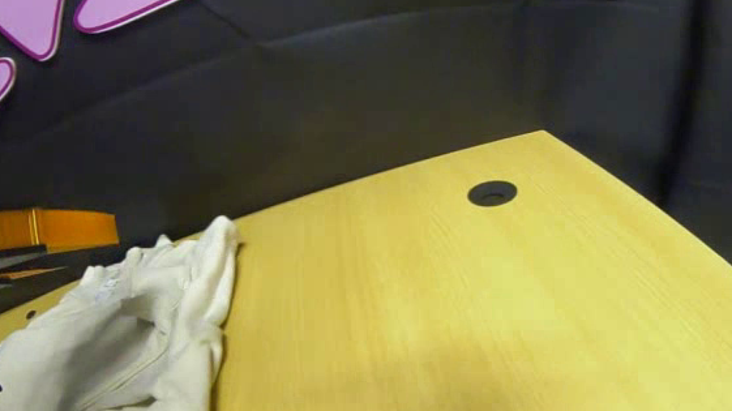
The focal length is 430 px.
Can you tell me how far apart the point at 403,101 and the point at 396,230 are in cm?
18.6

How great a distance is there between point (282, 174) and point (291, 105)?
0.12 metres

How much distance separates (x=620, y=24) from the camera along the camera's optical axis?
443 millimetres

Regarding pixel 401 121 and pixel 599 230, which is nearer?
pixel 599 230

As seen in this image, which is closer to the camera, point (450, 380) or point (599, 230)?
point (450, 380)

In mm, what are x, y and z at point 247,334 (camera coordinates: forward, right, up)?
(368, -116, -134)

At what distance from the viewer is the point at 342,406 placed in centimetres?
26.7

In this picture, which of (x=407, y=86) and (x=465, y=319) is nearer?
(x=465, y=319)

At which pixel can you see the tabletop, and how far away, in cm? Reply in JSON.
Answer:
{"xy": [508, 325], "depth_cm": 28.5}

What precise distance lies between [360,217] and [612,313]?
30.8 centimetres

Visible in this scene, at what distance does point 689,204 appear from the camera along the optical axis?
1.649ft

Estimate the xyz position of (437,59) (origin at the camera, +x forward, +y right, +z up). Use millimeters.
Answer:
(469, 79, 200)

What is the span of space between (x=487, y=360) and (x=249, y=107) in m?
0.39

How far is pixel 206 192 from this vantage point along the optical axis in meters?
0.54

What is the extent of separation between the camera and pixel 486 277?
341 millimetres

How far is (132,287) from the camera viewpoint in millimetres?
483

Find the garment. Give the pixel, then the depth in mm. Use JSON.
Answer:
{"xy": [103, 390], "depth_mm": 325}

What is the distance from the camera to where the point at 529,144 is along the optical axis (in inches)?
21.38

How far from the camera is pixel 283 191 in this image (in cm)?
57.2
